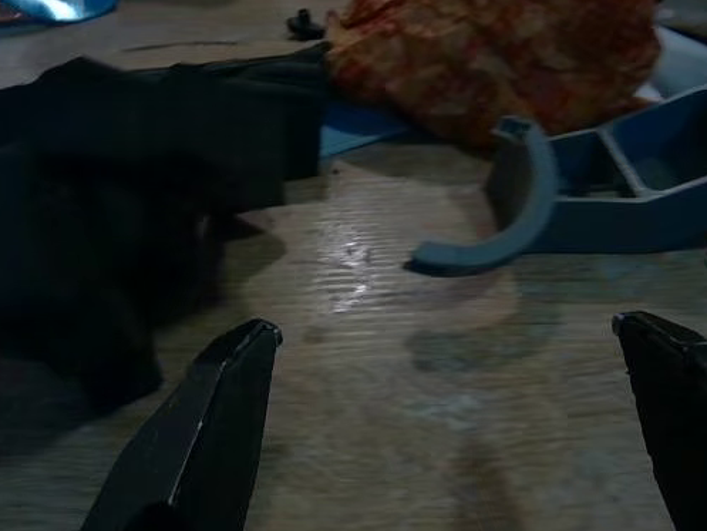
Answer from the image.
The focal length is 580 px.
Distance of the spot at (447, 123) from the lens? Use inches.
About 9.8in
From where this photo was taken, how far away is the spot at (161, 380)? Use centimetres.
About 17.6cm
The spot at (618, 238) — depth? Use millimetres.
About 202mm
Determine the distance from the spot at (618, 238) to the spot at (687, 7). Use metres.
About 0.211m
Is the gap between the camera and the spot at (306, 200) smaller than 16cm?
No
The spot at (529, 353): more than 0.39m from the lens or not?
No
